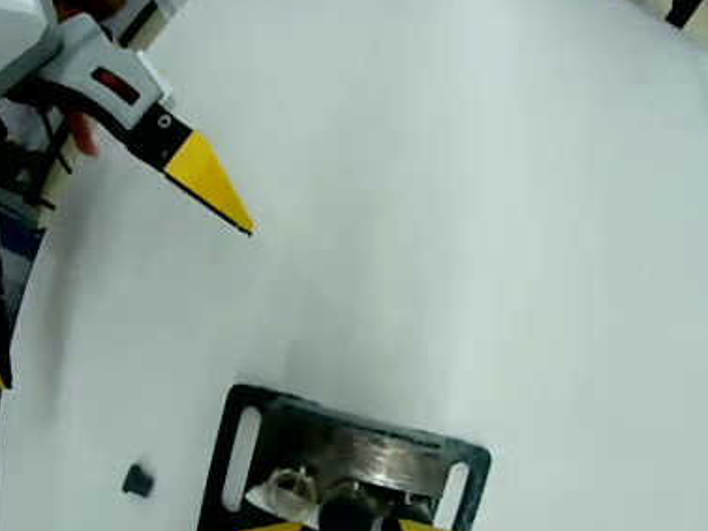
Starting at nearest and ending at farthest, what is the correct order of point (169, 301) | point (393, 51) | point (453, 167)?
1. point (169, 301)
2. point (453, 167)
3. point (393, 51)

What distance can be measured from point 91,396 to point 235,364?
0.323 ft

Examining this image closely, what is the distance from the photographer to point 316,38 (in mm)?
269

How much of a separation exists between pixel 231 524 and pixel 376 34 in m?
0.336

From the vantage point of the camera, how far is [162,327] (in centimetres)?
20.2

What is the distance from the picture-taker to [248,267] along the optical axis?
211mm

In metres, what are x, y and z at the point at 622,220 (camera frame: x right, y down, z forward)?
(0.174, -0.037, 0.218)

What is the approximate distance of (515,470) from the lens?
17.4cm

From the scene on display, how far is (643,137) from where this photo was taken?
0.241 m

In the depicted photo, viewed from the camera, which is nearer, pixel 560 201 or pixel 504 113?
pixel 560 201

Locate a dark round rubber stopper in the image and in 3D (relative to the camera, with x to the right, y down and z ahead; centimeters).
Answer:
(340, 516), at (-0.4, 7.6, 10.4)

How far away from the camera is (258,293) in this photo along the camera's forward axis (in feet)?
0.677

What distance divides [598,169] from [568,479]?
19.7 centimetres

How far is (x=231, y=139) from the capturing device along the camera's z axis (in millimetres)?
240

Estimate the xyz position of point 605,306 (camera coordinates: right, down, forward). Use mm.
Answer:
(148, 18, 200)

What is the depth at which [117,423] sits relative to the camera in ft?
0.608

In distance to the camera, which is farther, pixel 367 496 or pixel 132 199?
pixel 132 199

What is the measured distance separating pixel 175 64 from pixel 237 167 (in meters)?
0.133
